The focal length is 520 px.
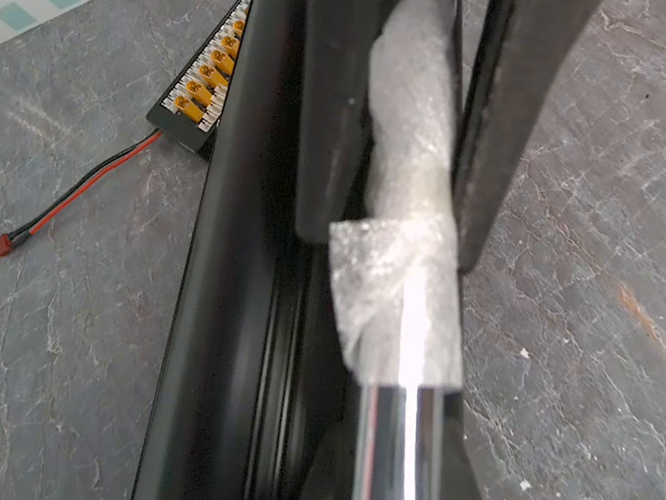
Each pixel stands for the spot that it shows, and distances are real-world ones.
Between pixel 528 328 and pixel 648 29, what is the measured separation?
18.6cm

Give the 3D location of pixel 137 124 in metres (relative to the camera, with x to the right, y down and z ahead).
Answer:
(-0.156, -0.099, 0.437)

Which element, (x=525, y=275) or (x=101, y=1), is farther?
(x=101, y=1)

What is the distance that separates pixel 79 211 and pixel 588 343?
14.51 inches

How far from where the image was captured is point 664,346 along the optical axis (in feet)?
0.782

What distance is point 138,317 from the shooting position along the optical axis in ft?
1.216

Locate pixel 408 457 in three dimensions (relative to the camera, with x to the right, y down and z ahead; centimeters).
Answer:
(1.0, 2.5, 7.3)

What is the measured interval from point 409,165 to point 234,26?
14.39 inches

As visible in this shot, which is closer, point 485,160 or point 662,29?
point 485,160

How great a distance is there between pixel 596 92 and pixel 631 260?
0.097m

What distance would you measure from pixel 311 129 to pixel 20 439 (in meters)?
0.372

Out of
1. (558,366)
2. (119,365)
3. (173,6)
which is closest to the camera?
(558,366)

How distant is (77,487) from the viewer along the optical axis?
0.347m

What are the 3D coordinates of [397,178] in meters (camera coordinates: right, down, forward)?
(0.010, -0.011, 0.080)

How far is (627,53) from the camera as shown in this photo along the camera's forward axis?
285 millimetres

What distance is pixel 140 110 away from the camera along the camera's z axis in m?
0.441

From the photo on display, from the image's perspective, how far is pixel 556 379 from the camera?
25.4 centimetres

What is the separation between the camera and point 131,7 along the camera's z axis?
1.638ft

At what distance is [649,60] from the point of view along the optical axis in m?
0.278

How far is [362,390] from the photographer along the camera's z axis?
0.076 meters

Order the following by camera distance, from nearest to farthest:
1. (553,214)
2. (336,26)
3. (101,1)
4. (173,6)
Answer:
1. (336,26)
2. (553,214)
3. (173,6)
4. (101,1)

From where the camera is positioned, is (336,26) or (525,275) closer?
(336,26)

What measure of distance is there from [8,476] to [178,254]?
15.4cm
